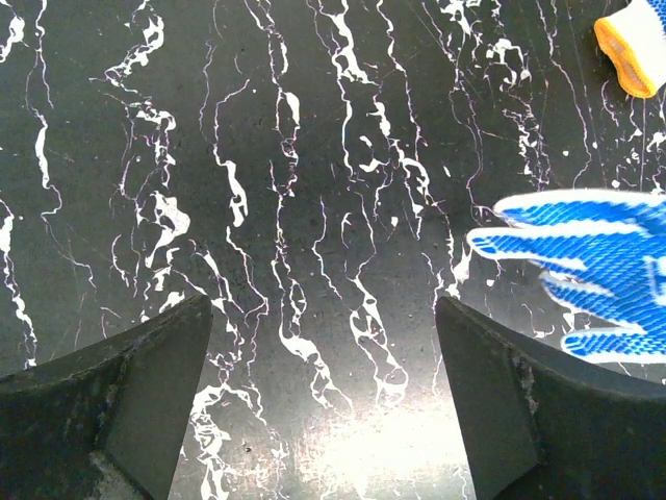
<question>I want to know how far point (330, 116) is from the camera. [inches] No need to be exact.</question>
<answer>13 in.</answer>
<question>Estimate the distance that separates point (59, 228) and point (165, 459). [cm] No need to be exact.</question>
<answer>27 cm.</answer>
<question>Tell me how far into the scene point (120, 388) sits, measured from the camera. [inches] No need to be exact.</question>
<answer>3 in.</answer>
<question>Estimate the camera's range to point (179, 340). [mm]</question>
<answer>119 mm.</answer>
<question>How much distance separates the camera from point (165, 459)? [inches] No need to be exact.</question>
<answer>4 in.</answer>
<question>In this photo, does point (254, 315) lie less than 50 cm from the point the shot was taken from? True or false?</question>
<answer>True.</answer>
